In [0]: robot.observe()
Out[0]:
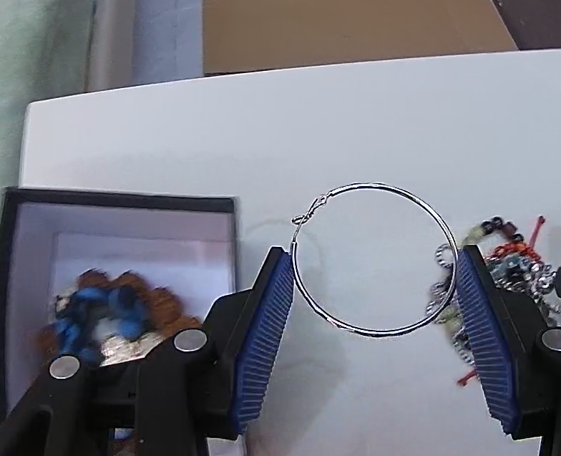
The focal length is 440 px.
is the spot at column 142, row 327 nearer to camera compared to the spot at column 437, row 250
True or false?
true

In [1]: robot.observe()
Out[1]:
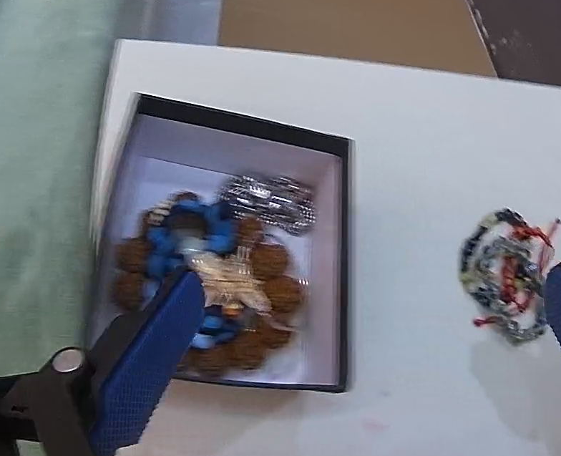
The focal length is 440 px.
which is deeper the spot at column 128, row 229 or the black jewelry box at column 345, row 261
the spot at column 128, row 229

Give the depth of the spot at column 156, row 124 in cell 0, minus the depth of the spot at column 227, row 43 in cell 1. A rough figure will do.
-59 centimetres

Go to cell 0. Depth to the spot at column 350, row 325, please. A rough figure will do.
22 centimetres

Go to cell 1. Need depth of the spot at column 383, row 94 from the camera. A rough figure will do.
30 centimetres

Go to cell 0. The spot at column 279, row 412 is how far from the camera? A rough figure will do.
20 centimetres

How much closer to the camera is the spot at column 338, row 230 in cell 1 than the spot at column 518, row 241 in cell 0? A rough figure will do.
3 centimetres

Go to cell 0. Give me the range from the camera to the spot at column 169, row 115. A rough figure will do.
25 centimetres

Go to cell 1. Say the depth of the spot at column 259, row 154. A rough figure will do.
22 centimetres

